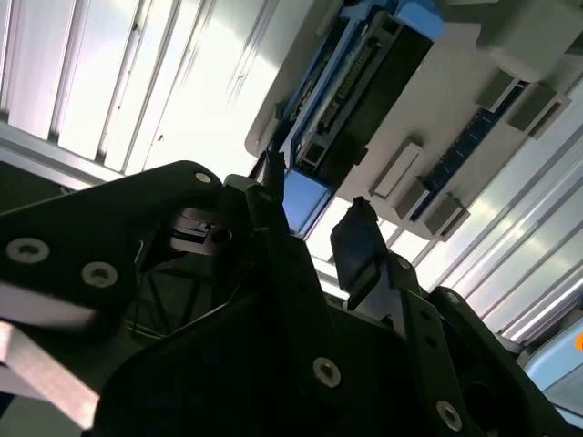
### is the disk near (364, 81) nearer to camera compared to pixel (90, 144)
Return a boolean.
true

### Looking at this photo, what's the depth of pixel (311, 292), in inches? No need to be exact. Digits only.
3

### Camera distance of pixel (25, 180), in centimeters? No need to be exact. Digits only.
35

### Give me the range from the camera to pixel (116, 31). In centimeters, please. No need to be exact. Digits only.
27

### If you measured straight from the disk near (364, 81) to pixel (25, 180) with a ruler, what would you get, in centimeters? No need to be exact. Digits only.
35

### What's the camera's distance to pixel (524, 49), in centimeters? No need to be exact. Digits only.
14

